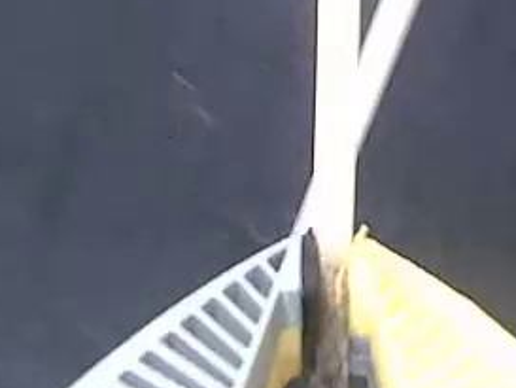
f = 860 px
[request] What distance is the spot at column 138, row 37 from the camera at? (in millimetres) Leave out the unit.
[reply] 243
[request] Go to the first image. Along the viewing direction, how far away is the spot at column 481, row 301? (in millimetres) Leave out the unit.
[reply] 231
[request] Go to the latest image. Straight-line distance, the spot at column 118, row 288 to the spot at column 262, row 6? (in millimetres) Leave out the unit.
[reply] 87
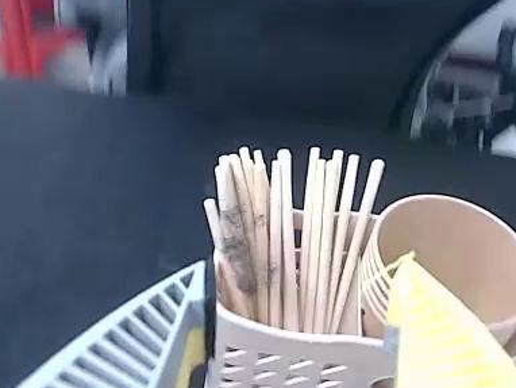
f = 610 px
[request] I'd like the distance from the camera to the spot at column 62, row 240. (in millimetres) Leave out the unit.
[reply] 476
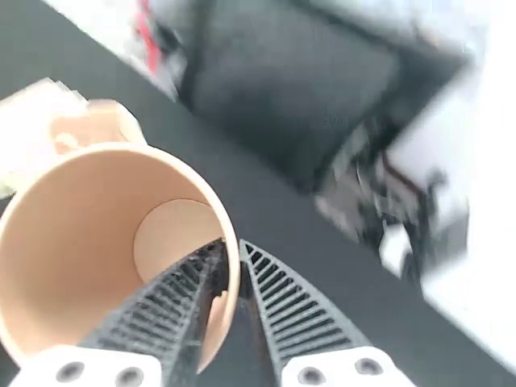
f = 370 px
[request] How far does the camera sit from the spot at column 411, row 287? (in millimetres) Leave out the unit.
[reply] 514
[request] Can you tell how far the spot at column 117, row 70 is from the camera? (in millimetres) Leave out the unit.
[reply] 575
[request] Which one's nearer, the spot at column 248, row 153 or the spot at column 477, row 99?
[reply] spot at column 248, row 153
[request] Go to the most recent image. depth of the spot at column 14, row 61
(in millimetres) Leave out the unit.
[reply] 521
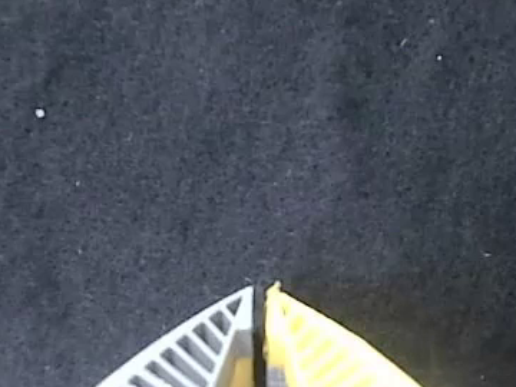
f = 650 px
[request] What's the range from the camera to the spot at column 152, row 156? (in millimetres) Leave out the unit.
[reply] 146
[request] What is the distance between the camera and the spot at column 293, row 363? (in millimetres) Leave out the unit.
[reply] 107
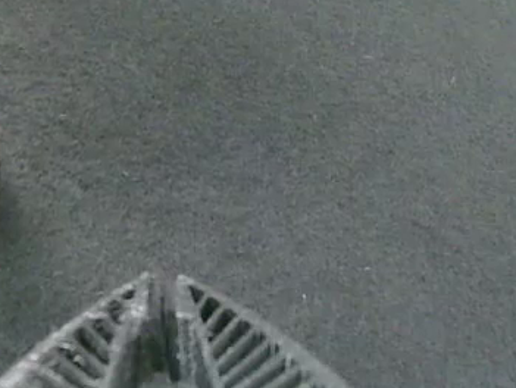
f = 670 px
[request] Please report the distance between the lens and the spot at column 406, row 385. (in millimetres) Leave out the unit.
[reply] 197
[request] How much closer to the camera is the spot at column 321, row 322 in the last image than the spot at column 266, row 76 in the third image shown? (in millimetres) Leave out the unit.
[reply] 462
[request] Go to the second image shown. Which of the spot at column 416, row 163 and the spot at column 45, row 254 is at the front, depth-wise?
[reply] spot at column 45, row 254
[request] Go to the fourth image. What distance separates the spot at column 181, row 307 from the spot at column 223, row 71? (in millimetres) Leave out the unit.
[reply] 53
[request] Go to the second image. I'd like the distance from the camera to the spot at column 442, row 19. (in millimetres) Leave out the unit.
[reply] 642
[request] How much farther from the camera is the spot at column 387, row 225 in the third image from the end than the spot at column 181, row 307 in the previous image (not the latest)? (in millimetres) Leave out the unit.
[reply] 1288
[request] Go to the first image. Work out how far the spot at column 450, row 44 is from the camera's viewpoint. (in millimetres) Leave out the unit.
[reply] 231
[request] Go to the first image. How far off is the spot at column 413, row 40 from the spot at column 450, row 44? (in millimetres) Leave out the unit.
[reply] 11
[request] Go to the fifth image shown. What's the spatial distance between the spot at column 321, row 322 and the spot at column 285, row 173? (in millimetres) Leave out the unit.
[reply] 57
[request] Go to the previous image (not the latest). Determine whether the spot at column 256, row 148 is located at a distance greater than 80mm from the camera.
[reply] yes
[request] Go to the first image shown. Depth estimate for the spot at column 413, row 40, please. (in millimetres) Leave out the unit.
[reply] 233
